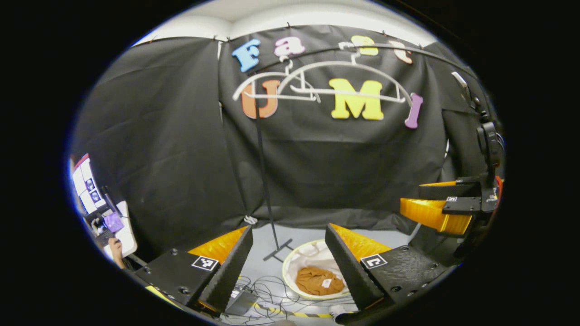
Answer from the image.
Give the pixel coordinates of the black rack. Answer: 264,181
In the actual world, pixel 351,204 is how far from pixel 300,190? Answer: about 42.0 centimeters
What depth does the camera see pixel 253,113 at? Answer: about 90.9 centimeters
